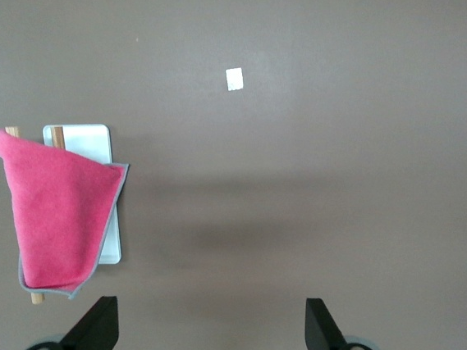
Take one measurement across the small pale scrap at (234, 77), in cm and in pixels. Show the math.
True span ≈ 3.2 cm
Endpoints: (233, 69), (236, 89)
Span in the image = √((236 - 233)² + (89 - 69)²) = 20 px
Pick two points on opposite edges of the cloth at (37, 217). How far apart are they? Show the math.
True span ≈ 19.2 cm
Endpoints: (19, 280), (57, 148)
Span in the image = √((57 - 19)² + (280 - 148)²) = 137 px
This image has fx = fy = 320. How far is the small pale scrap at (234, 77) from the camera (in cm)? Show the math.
Depth = focal length × true span / span in the image = 320 × 3.2 / 20 = 51.2 cm
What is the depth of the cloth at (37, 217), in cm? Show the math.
Depth = focal length × true span / span in the image = 320 × 19.2 / 137 = 44.8 cm
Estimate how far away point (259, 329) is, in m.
0.59
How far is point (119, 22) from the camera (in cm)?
48.8
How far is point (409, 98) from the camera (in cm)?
50.2
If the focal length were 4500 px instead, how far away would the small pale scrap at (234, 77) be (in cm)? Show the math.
Depth = focal length × true span / span in the image = 4500 × 3.2 / 20 = 720.0 cm
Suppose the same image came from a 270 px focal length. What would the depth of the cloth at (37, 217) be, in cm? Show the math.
Depth = focal length × true span / span in the image = 270 × 19.2 / 137 = 37.8 cm
